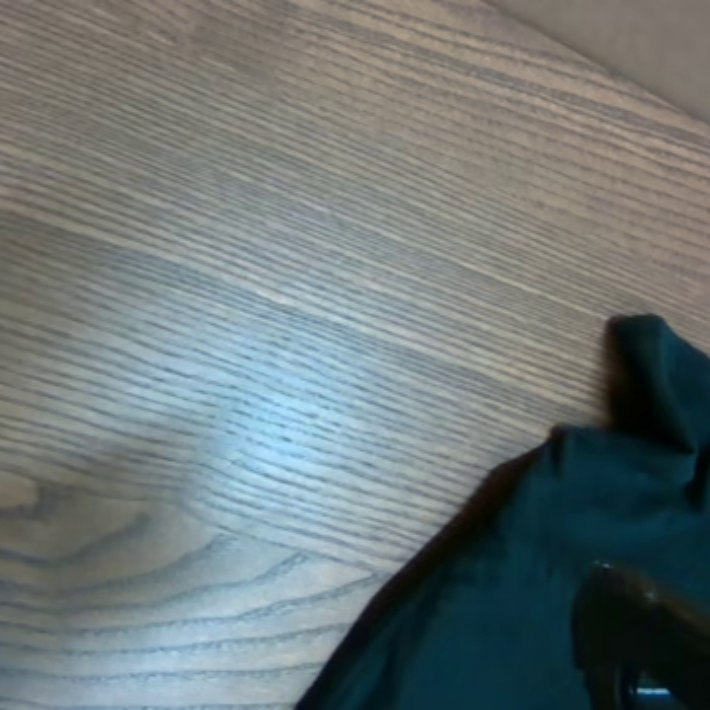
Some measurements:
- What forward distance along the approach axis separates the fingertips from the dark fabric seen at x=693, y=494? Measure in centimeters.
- The dark fabric seen at x=693, y=494: 16.1 centimeters.
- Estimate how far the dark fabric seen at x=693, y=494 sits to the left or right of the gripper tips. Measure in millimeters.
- Best guess: 189 millimeters to the right.
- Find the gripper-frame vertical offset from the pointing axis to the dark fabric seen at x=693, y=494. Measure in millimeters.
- Shift 110 millimeters down.
